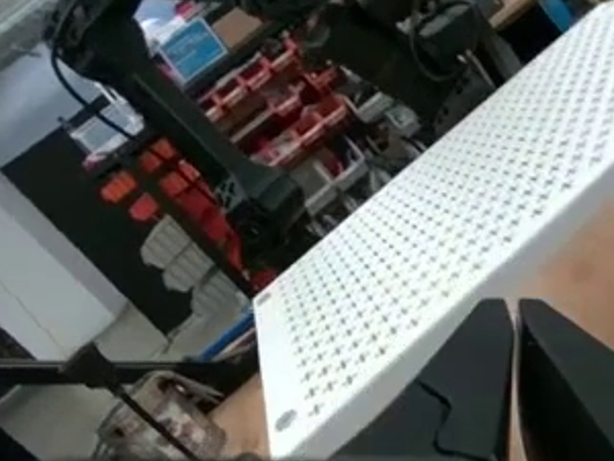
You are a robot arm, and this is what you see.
Seen from the camera, the spot at 265,136 lies at a depth of 246 cm.
Depth comparison of the spot at 543,113 and the spot at 422,353: the farther is the spot at 543,113.
Relative to the camera, the spot at 434,302 sits at a depth of 25 cm.
A straight line from the spot at 543,113 to the spot at 434,302 would be 15 cm long.
